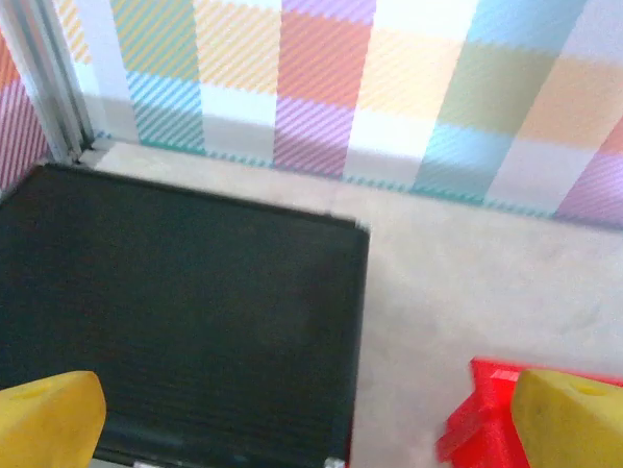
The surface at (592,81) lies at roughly 15.4 inches from the camera.
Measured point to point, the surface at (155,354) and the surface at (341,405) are 4.5 inches apart.
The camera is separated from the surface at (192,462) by 8.2 inches.
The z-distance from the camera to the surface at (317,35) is 15.7 inches.
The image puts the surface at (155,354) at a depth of 9.4 inches.
